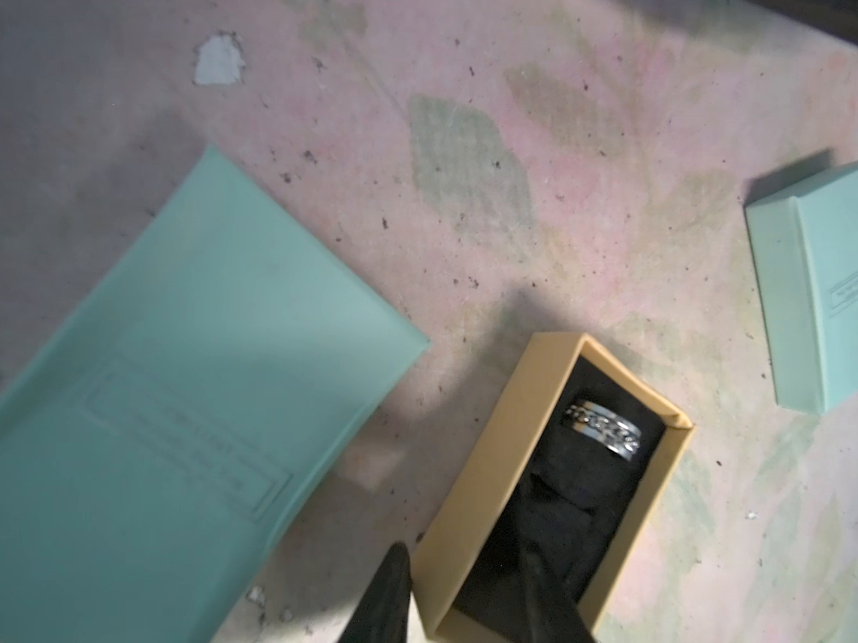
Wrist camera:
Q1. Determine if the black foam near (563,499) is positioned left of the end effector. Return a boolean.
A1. false

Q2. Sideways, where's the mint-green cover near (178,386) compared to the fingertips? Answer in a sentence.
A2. The left/right displacement of the mint-green cover near (178,386) relative to the tool tip is 0.050 m to the left.

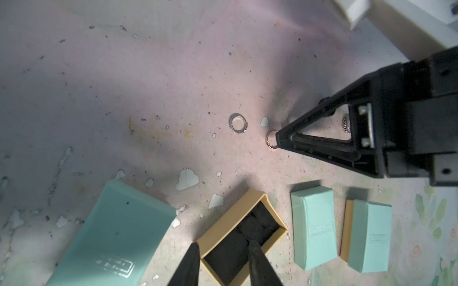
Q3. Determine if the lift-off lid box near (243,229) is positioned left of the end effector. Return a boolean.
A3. false

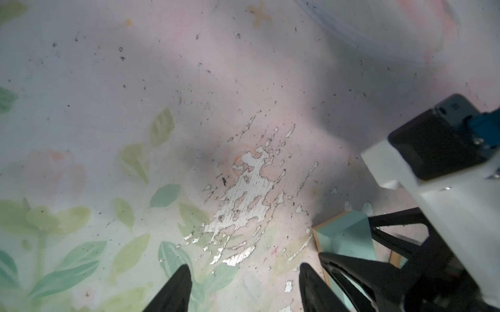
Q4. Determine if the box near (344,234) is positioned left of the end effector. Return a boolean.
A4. false

